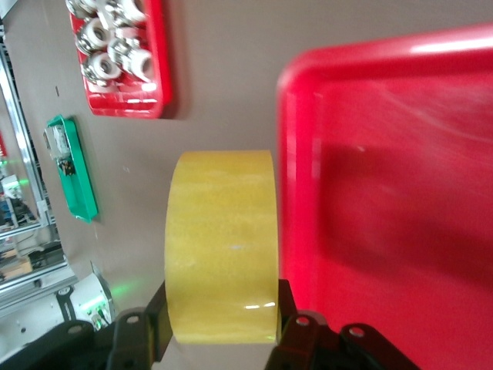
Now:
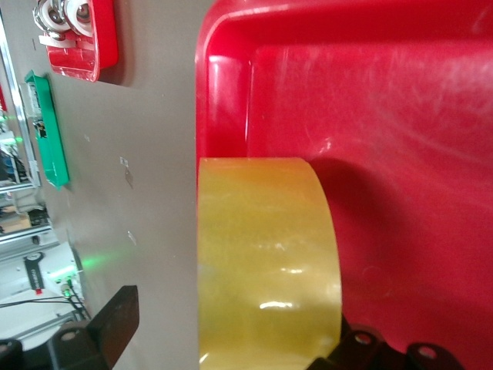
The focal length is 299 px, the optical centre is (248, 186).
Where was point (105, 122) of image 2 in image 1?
[152, 152]
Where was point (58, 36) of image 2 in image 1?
[104, 84]
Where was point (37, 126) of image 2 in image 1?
[61, 165]
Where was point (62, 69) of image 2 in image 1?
[103, 111]
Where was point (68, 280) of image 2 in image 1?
[99, 311]
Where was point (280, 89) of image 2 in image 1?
[344, 111]
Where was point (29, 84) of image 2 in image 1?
[56, 127]
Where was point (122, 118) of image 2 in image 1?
[175, 147]
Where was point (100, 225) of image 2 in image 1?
[140, 249]
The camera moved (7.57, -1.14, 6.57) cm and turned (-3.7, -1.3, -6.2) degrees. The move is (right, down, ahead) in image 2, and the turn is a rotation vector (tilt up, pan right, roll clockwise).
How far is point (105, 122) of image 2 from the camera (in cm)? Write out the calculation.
Same point in image 1: (152, 152)
Lens distortion: small
Corrected for the turn = (152, 152) rotated by (3.7, 1.3, 6.2) degrees = (164, 123)
Shift in x = 164 - 105 = 59 px
Pixels from centre = 164 - 248 = -84 px
Depth = (focal length × move right - pixels from centre × move ahead) / shift = (299 × 7.57 - (-84) × 6.57) / 59 = (2263.43 - (-551.88)) / 59 = 2815.31 / 59 = 47.7 cm
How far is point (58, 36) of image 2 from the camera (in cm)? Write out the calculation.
Same point in image 1: (104, 84)
Lens distortion: small
Corrected for the turn = (104, 84) rotated by (3.7, 1.3, 6.2) degrees = (122, 48)
Shift in x = 122 - 58 = 64 px
Pixels from centre = 122 - 248 = -126 px
Depth = (focal length × move right - pixels from centre × move ahead) / shift = (299 × 7.57 - (-126) × 6.57) / 64 = (2263.43 - (-827.82)) / 64 = 3091.25 / 64 = 48.3 cm
